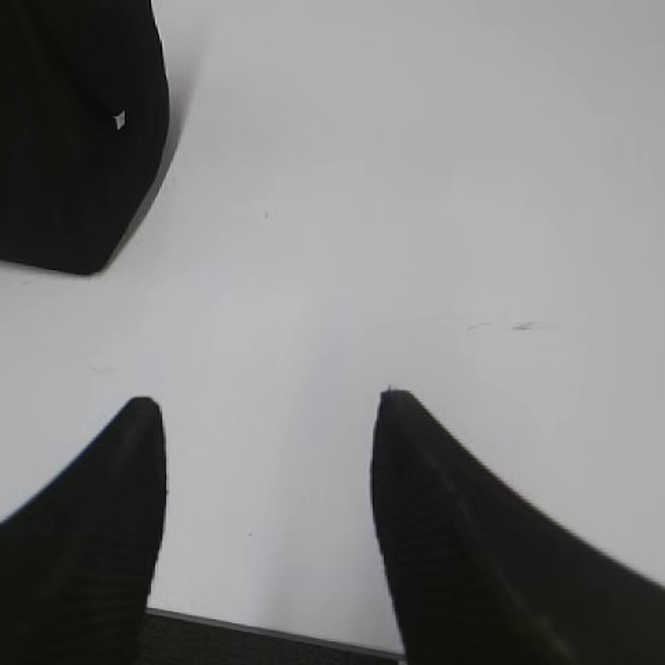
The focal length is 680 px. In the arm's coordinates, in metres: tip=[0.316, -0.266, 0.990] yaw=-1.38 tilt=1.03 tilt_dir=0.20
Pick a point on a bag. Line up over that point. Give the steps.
Bag: pixel (42, 139)
Spot straight below the gripper: (272, 648)
Gap right in the picture ≈ -0.117 m
Gap up in the picture ≈ 0.228 m
Picture right, in the arm's axes = (cos(yaw), sin(yaw)) = (cos(-1.38), sin(-1.38)) = (0.190, -0.982)
Picture up, in the arm's axes = (-sin(yaw), cos(yaw)) = (0.982, 0.190)
Move = gap right × picture right + gap up × picture up = -0.117 × (0.190, -0.982) + 0.228 × (0.982, 0.190) = (0.202, 0.158) m
New position = tip + move = (0.316, -0.266) + (0.202, 0.158) = (0.518, -0.108) m
Distance to move = √(0.202² + 0.158²) = 0.256 m
Lined up to begin with (within 0.02 m)? 0.256 ≥ 0.02, so no
